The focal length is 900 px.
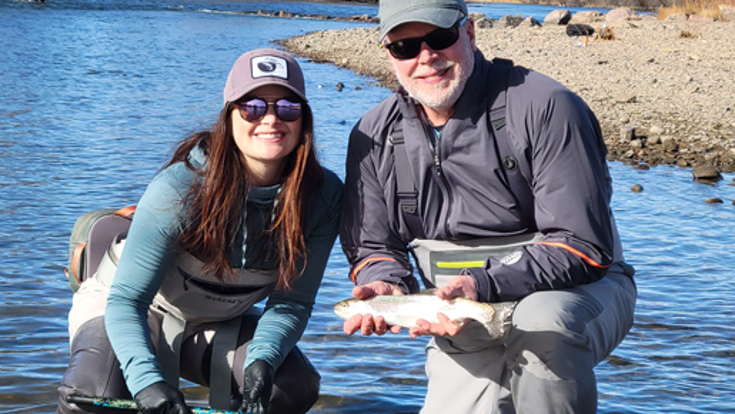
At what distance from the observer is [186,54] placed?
2835 cm

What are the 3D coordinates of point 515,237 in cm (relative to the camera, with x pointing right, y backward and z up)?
(64, -383, -13)

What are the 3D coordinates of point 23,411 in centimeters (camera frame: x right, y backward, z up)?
(-179, -468, -106)

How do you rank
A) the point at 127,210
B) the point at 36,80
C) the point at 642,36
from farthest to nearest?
1. the point at 642,36
2. the point at 36,80
3. the point at 127,210

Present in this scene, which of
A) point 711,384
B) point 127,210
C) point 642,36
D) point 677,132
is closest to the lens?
point 127,210

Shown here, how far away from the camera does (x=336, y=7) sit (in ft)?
208

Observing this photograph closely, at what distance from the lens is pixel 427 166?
3.82 metres

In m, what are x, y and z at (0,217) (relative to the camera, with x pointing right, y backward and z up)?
(-3.53, -8.66, -0.10)

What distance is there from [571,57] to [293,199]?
17312 mm

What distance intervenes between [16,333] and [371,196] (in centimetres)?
309

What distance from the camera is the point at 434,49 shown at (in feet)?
12.4

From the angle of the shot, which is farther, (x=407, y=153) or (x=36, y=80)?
(x=36, y=80)

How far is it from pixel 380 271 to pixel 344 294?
298 cm

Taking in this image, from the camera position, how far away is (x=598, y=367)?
5.44 meters

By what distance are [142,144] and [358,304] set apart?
1003 cm

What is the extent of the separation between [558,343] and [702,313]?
3505 millimetres

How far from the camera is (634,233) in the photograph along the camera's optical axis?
332 inches

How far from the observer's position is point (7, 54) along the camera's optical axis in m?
24.1

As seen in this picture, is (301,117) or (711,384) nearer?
(301,117)

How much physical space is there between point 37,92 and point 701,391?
616 inches

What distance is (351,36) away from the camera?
32491mm

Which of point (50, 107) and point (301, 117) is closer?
point (301, 117)

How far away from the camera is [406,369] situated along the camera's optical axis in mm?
5463
